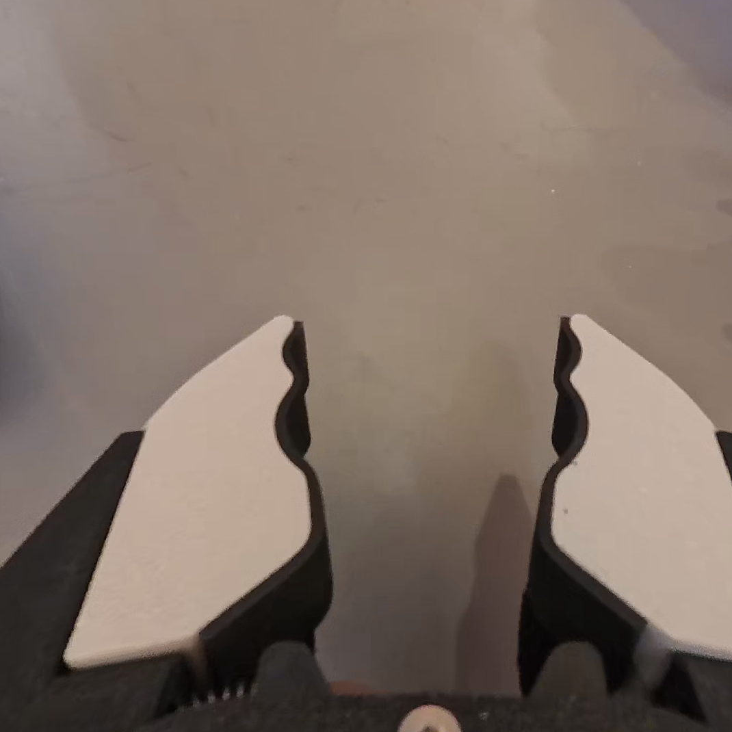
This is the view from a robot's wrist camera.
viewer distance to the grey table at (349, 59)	25.5 centimetres
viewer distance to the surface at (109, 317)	18.9 centimetres
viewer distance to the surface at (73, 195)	21.0 centimetres
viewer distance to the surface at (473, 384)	18.5 centimetres
